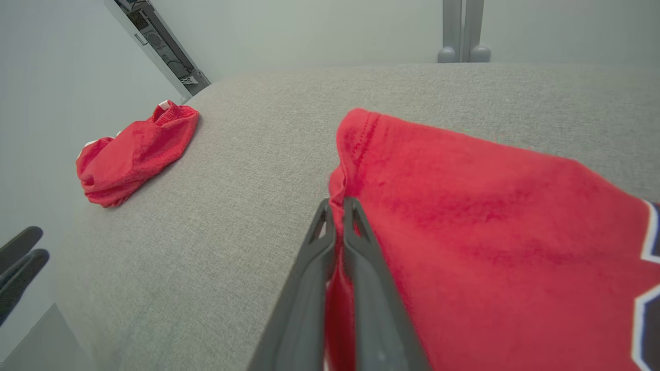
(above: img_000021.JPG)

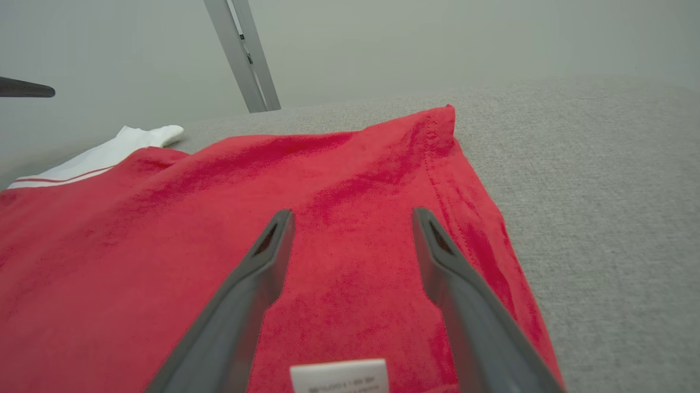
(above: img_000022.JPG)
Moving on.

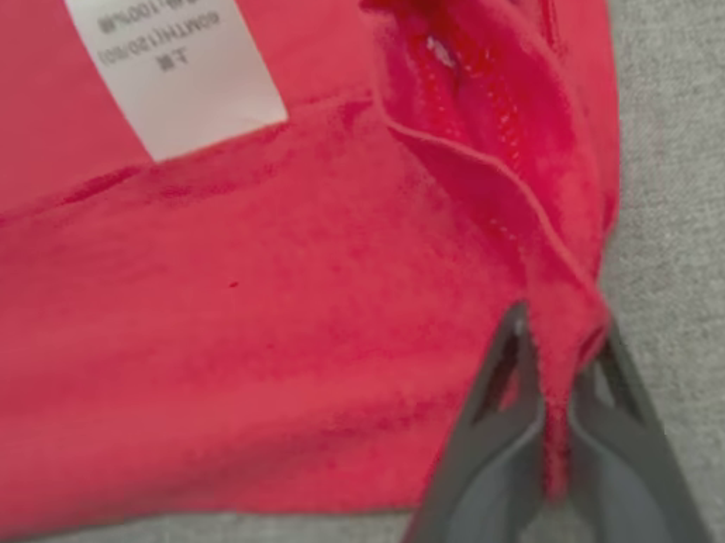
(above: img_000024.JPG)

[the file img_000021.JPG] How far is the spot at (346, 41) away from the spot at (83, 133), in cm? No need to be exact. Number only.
79
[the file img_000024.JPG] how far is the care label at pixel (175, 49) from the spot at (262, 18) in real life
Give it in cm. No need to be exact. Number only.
4
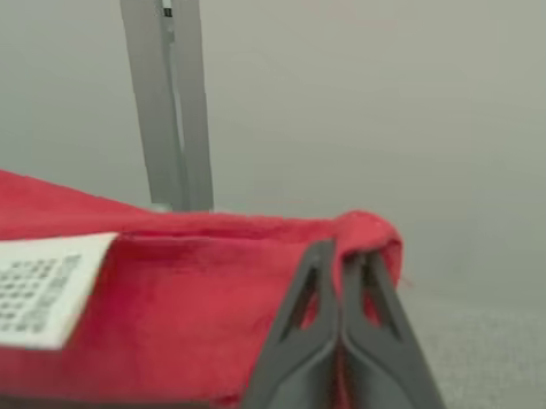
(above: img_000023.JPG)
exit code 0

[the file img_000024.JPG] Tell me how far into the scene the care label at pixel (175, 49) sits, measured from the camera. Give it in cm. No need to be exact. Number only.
13
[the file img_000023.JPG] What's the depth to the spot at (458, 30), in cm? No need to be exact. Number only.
49
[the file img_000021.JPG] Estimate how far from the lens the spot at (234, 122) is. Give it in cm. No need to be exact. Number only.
39
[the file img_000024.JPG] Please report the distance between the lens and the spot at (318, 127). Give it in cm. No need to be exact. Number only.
14
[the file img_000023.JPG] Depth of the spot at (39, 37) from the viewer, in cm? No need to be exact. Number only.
60
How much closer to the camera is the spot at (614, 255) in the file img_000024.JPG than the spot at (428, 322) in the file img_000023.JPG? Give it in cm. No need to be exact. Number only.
19
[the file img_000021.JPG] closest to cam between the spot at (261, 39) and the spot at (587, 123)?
spot at (587, 123)
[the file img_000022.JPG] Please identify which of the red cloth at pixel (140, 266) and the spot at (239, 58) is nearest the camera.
red cloth at pixel (140, 266)
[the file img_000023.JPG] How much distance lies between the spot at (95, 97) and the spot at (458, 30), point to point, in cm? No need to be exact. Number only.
37
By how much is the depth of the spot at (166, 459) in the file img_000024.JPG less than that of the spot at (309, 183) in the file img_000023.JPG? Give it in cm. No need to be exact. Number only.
48
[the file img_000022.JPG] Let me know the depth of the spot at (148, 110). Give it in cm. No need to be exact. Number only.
67
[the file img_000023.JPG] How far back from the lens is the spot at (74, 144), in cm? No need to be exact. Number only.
65
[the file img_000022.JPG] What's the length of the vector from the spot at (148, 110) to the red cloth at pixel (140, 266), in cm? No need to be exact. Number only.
66
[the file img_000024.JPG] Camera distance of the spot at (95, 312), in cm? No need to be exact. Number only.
14
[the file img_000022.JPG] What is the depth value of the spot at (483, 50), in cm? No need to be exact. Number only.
56
